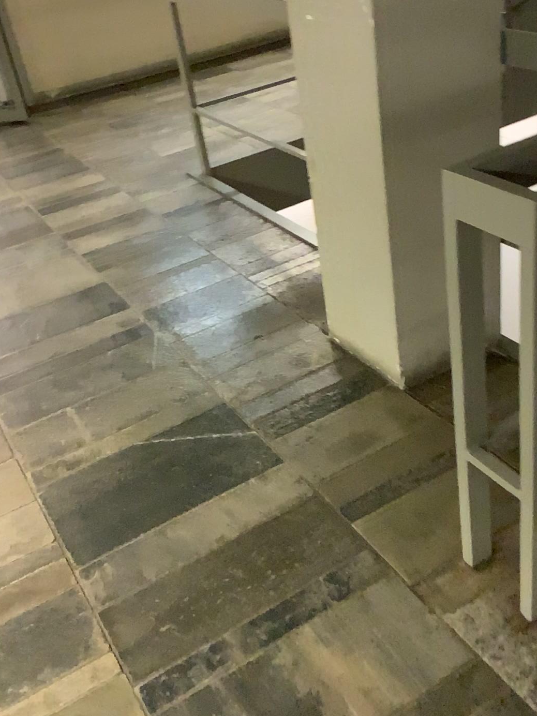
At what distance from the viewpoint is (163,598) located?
1834mm

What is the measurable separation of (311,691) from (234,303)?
1587 millimetres

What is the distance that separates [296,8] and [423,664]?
1.55 metres

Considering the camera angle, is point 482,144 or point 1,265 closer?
point 482,144

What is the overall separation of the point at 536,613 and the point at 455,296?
0.66 metres

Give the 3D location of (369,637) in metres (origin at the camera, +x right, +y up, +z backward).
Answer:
(0.20, -0.56, -1.66)

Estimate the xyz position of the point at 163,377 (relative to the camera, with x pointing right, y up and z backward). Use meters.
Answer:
(-0.33, -0.06, -2.58)

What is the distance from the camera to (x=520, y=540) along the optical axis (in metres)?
1.54

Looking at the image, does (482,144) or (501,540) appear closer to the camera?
(501,540)

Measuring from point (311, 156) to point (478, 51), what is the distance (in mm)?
554

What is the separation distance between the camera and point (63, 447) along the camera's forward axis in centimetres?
236

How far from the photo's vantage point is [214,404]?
95.2 inches

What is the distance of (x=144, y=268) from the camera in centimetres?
326

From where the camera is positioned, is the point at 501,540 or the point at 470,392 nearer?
the point at 470,392

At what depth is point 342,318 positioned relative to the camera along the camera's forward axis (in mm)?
2486

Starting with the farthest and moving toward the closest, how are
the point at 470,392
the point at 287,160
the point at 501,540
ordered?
1. the point at 287,160
2. the point at 501,540
3. the point at 470,392

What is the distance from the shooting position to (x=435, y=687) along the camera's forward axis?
1.55 meters

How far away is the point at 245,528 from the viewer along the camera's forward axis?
1974mm

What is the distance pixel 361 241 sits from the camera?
2213mm

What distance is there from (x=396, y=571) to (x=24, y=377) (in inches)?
57.4

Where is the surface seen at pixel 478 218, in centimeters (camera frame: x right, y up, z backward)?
(33, 22, -129)

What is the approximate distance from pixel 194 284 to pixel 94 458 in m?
0.99

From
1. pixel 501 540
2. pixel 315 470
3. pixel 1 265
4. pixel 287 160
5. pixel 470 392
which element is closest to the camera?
pixel 470 392
